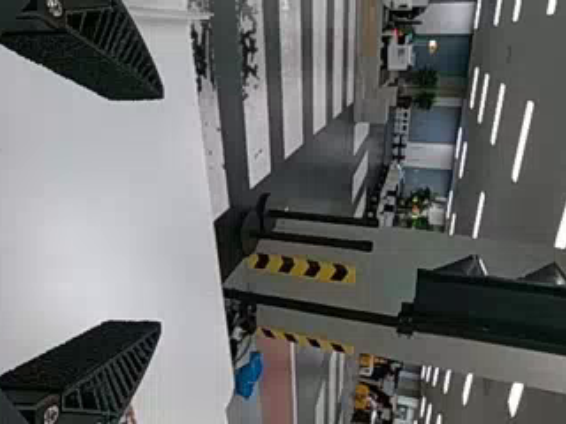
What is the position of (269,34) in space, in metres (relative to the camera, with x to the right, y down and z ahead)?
(-0.091, -1.284, 2.763)

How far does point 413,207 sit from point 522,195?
18.168 ft

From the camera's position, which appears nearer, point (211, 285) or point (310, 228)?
point (211, 285)

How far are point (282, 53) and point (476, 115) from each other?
911.5 cm

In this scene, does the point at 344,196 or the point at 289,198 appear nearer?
the point at 289,198

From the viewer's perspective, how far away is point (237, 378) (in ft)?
9.344

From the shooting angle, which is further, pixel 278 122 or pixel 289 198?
pixel 289 198

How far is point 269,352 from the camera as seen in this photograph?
344.2 cm

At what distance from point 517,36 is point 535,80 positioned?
1.954 m

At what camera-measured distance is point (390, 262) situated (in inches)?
107.19

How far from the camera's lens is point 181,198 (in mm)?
634

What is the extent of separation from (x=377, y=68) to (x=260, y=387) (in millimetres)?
6197

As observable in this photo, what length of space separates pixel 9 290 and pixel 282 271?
2379mm

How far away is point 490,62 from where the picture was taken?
30.536 ft

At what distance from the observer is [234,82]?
7.722 ft

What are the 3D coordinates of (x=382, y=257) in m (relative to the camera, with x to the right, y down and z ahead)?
(0.739, 0.333, 2.787)

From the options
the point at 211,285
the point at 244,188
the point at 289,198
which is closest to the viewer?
the point at 211,285

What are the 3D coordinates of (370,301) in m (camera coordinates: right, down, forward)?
(0.616, 0.627, 2.657)

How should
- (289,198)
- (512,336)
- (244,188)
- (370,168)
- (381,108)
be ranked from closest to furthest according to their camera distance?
(512,336) → (244,188) → (289,198) → (381,108) → (370,168)

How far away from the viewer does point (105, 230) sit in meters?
0.490

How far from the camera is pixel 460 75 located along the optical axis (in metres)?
13.522

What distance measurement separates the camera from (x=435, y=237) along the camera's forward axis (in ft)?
9.776

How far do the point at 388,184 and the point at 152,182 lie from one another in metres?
11.294
